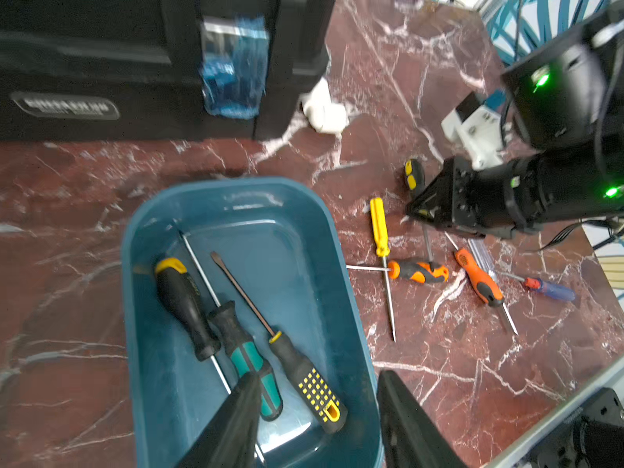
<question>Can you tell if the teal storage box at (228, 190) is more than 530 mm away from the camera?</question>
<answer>no</answer>
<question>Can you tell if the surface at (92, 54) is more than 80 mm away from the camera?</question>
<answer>yes</answer>
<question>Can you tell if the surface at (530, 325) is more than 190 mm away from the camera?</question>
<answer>yes</answer>
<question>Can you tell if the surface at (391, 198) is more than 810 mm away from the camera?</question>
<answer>no</answer>
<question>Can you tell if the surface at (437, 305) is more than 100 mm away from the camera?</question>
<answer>yes</answer>
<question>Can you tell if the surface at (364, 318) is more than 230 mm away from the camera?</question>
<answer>yes</answer>
